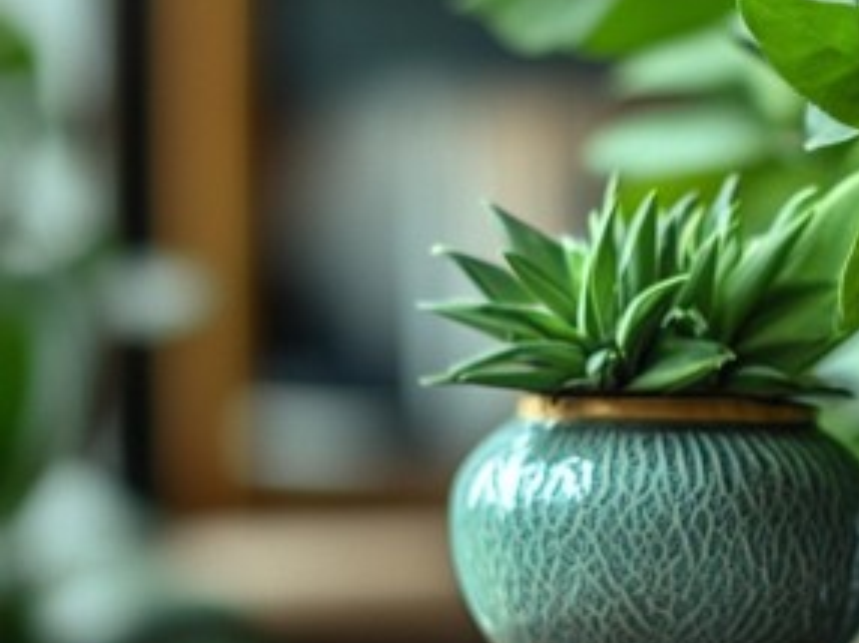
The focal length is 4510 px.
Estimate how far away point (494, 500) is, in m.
0.960
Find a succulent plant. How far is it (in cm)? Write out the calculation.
Location: (659, 298)
Endpoints: (431, 310), (839, 274)
Size in the image = sqrt((839 - 431)^2 + (310 - 274)^2) = 410 px
True size ≈ 8.7 cm
Distance from the camera = focal length * true size / size in the image = 4510 * 8.7 / 410 = 95.7 cm
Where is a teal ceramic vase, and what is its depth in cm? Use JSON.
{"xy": [665, 548], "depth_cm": 93.7}
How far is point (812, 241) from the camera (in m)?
0.957
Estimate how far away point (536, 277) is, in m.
0.958
